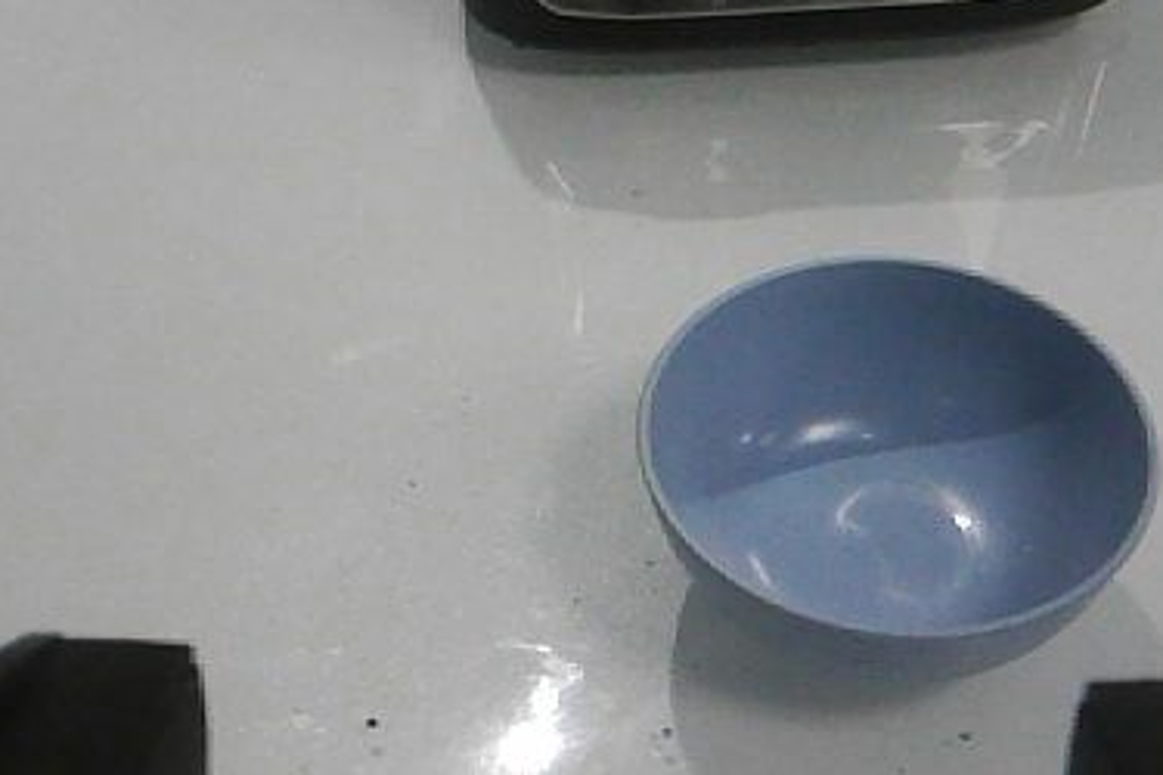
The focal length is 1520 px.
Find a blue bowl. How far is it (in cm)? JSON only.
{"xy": [897, 460], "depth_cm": 45.5}
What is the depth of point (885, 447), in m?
0.456
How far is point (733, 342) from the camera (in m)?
0.438
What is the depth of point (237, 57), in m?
0.620
